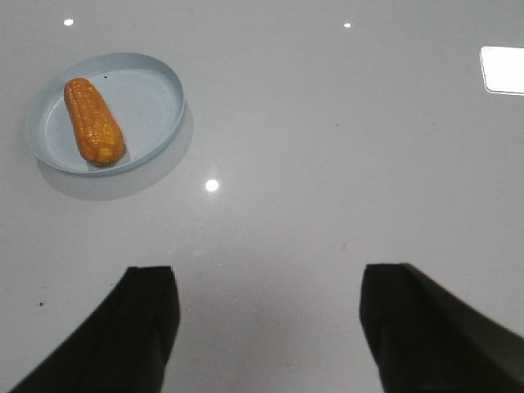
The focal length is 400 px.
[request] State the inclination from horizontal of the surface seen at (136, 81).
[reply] 2 degrees.
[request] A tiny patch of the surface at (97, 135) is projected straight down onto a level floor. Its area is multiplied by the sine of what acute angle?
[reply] 73 degrees.
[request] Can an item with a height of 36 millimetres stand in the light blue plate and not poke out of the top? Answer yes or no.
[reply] No.
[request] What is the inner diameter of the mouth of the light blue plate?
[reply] 179 millimetres.
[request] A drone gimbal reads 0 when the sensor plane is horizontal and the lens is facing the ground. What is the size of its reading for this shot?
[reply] 30 degrees.
